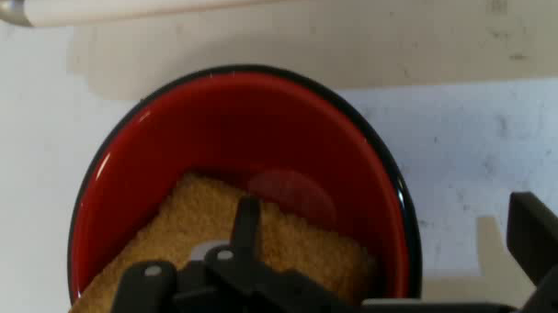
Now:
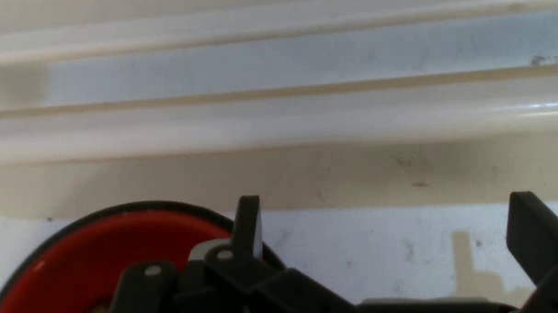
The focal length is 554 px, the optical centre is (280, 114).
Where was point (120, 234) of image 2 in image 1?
[207, 98]
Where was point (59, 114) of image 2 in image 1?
out of view
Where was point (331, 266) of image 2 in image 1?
[416, 142]
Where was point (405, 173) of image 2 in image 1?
[501, 46]
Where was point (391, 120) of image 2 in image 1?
out of view
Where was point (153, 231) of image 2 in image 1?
[238, 95]
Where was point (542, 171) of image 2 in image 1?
out of view
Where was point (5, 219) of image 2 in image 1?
[102, 99]
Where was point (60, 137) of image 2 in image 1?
out of view
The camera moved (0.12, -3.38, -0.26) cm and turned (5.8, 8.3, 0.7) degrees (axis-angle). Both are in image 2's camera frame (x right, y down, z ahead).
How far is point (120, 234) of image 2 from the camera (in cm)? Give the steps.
Match in image 1: (207, 98)
Lens distortion: small
With the camera's turn undone = (207, 98) rotated by (-5.8, -8.3, -0.7) degrees = (123, 156)
Parallax in y = 156 - 234 = -78 px
Pixels from centre = 156 - 114 = 42 px
Depth = (focal length × move down - pixels from centre × move ahead) / parallax = (554 × (-3.38) - 42 × (-0.26)) / (-78) = (-1872.52 - (-10.92)) / (-78) = -1861.6 / (-78) = 23.9 cm
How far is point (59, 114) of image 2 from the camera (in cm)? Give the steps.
Match in image 1: out of view, so can't triangulate
Depth by eye ≈ 20.6 cm
